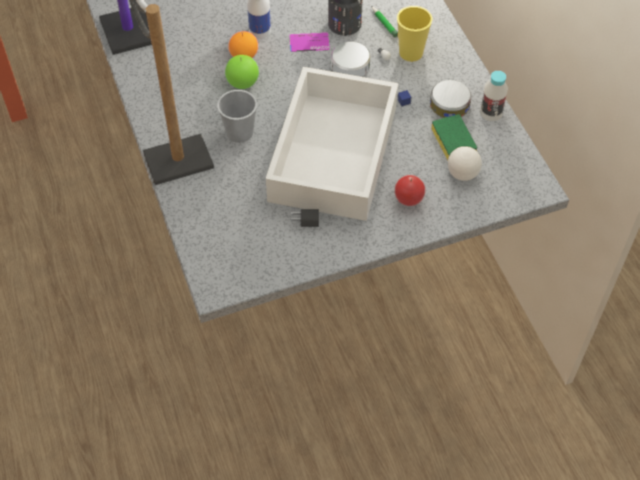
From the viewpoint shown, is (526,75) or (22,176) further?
(22,176)

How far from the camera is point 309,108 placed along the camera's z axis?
2.219 m

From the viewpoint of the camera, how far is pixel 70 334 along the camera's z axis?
2958 millimetres

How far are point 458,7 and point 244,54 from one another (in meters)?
0.799

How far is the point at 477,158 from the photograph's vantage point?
81.60 inches

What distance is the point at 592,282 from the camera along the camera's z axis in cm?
252.8

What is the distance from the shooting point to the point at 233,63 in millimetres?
2209

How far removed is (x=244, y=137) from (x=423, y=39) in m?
0.441

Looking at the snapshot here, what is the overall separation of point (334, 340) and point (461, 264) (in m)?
0.451

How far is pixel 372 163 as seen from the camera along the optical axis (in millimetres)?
2043

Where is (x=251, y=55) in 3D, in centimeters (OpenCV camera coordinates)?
(-14.7, -39.6, 227.2)

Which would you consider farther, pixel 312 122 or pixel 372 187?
pixel 312 122

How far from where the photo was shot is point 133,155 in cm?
332.4

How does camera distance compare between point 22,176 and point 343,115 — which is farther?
point 22,176

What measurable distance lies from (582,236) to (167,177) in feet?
3.336

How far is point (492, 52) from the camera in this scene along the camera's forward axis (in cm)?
269.2

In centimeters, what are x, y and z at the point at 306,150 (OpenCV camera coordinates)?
(-2.7, -18.2, 215.5)
